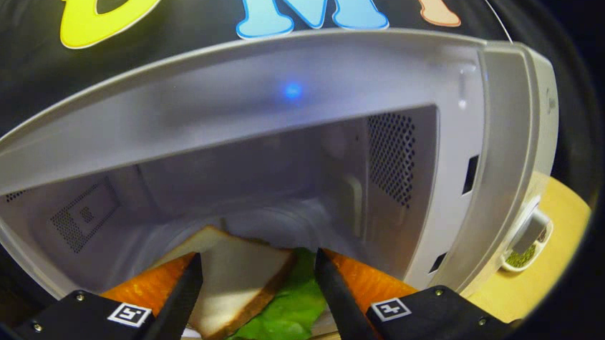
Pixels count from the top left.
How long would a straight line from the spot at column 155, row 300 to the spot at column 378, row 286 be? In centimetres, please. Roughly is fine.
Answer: 11
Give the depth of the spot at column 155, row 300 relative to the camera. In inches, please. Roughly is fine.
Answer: 3
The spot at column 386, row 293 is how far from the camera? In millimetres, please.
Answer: 95
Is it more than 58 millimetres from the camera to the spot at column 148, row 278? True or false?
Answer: true
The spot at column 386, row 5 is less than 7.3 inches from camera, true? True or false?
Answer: false
